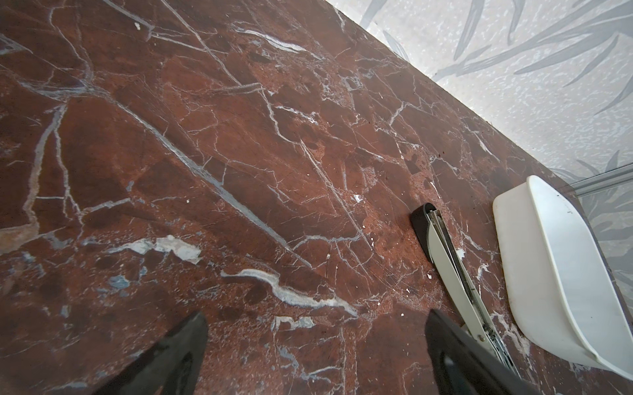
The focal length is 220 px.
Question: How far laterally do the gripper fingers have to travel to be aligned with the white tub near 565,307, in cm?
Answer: Right: 28.7 cm

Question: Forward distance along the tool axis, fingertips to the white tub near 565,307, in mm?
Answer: 107 mm

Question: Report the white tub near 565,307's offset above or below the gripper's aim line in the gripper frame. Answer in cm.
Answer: Down: 13.2 cm

